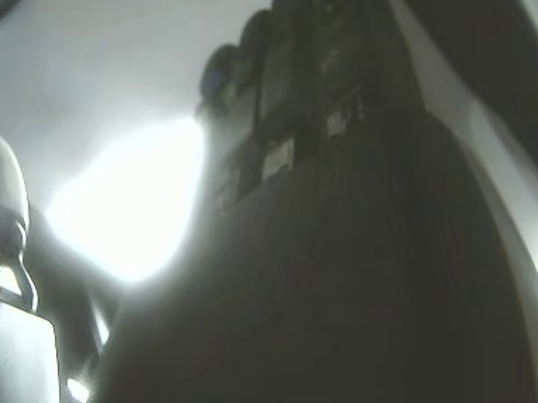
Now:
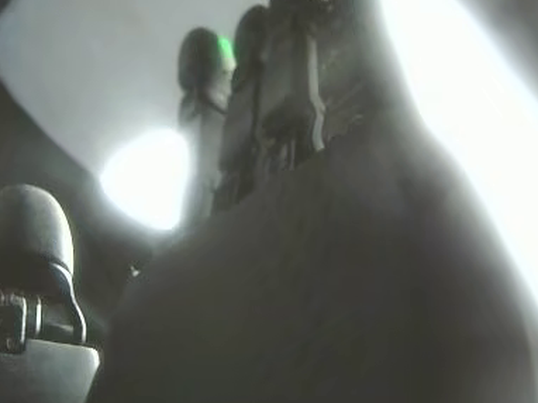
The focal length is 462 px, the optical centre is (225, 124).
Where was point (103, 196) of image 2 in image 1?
[51, 233]
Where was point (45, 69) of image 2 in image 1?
[1, 107]
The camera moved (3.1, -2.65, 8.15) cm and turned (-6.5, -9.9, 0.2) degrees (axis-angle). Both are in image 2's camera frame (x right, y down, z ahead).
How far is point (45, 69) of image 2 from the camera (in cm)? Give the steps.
Match in image 1: (1, 107)
Lens distortion: small
Corrected for the turn = (1, 107) rotated by (6.5, 9.9, -0.2) degrees = (91, 57)
Shift in x = 91 - 45 = 46 px
Pixels from centre = 91 - 225 = -134 px
Depth = (focal length × move right - pixels from centre × move ahead) / shift = (462 × 3.1 - (-134) × 8.15) / 46 = (1432.2 - (-1092.1)) / 46 = 2524.3 / 46 = 54.9 cm
